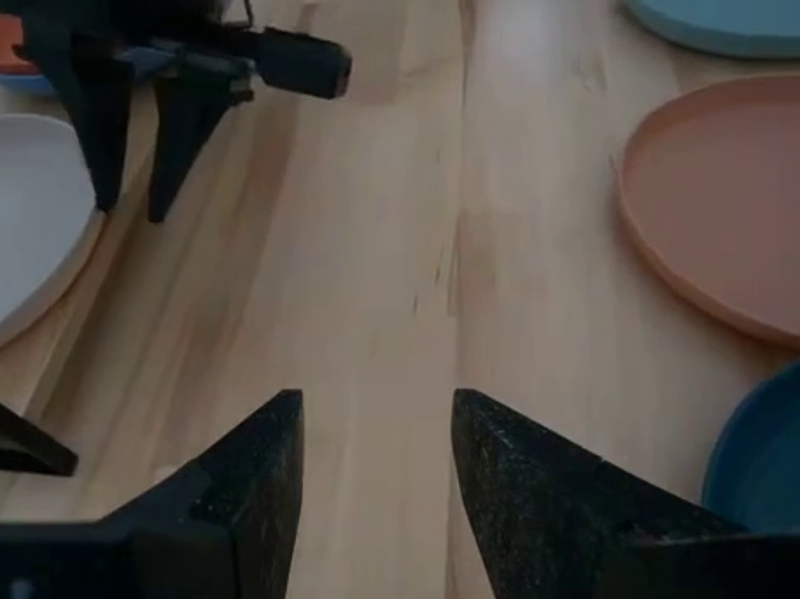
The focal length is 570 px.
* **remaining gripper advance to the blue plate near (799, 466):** 8.5 cm
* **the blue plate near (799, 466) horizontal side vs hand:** Right
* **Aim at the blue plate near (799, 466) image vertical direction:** Down
